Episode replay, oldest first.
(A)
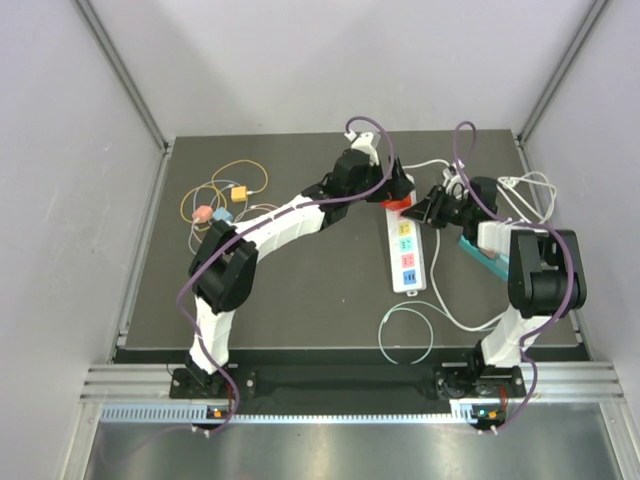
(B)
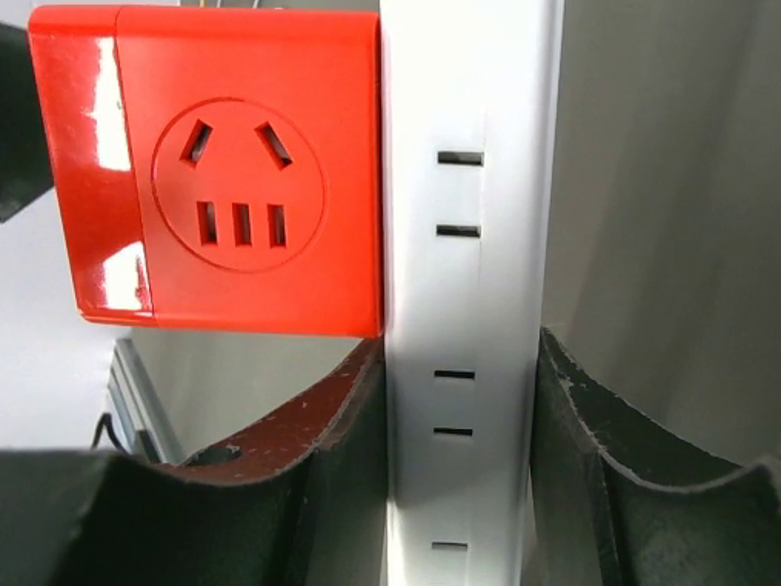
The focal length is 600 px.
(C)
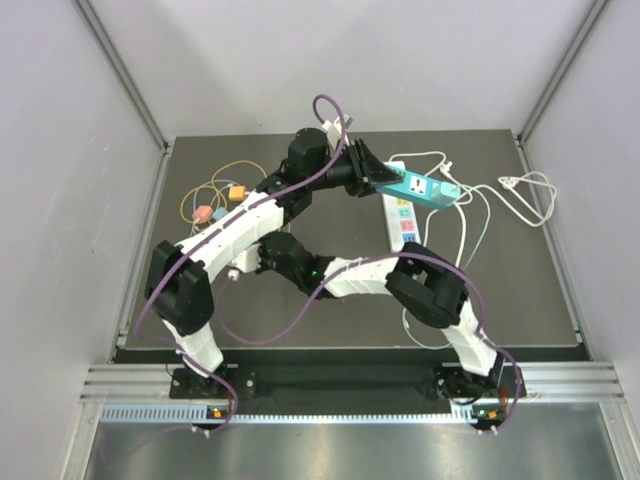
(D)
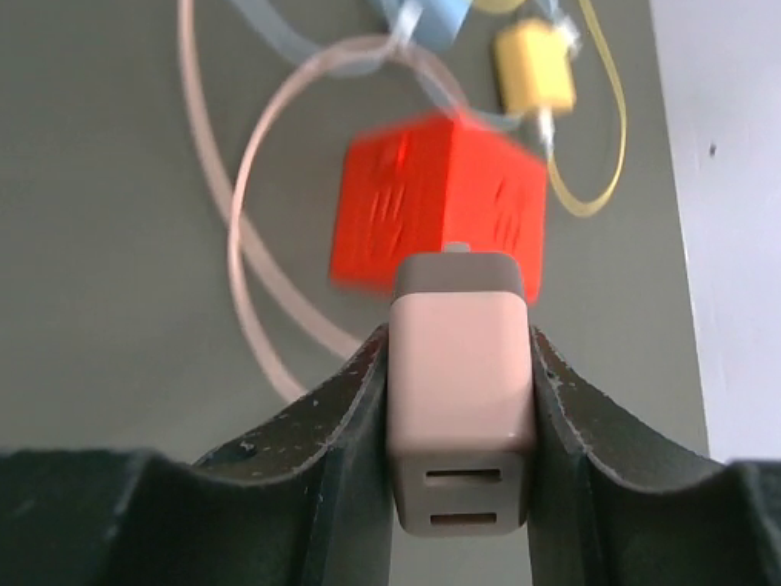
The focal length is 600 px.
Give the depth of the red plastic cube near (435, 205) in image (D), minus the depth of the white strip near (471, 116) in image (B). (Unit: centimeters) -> 10.7 cm.
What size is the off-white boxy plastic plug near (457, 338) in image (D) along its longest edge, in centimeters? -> Approx. 5.8 cm.
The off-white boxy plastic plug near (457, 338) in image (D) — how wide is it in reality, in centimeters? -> Approx. 2.6 cm.
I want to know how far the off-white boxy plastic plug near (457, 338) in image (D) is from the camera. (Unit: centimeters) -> Approx. 11.3 cm.
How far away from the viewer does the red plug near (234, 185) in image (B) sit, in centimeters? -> Approx. 10.4 cm.
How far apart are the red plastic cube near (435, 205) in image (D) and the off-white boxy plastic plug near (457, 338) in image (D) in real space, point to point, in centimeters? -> Approx. 10.0 cm.
